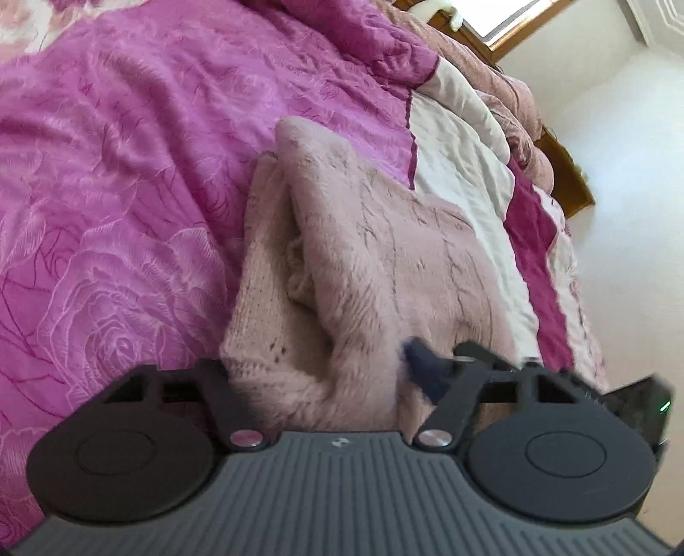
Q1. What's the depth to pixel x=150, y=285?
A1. Pixel x=150, y=285 sits about 12.7 cm away.

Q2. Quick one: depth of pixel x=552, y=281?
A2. I'd estimate 59.8 cm.

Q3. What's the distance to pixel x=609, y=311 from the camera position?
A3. Around 140.3 cm.

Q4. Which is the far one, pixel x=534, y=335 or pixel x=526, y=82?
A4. Pixel x=526, y=82, it's more distant.

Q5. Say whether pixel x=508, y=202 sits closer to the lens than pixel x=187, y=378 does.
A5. no

